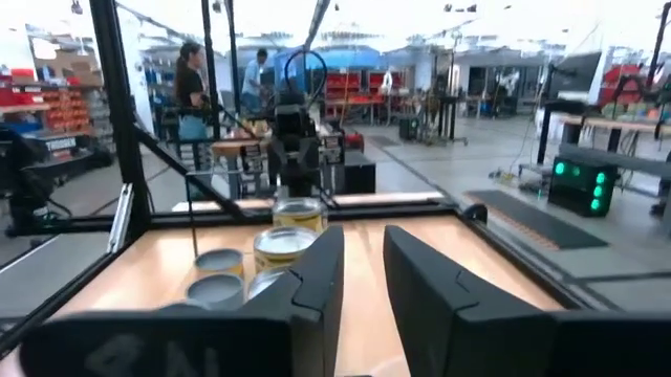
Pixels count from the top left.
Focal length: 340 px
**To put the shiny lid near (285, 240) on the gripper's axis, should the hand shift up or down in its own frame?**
You'd move down.

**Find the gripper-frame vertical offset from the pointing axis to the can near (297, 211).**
Go 132 millimetres down.

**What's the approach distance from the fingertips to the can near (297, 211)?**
About 315 millimetres, forward only.

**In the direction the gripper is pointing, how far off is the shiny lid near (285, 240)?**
Roughly 223 millimetres ahead of the tips.

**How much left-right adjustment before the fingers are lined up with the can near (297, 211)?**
Looks like 66 millimetres to the left.

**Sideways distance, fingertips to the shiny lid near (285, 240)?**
From here, 67 millimetres to the left.

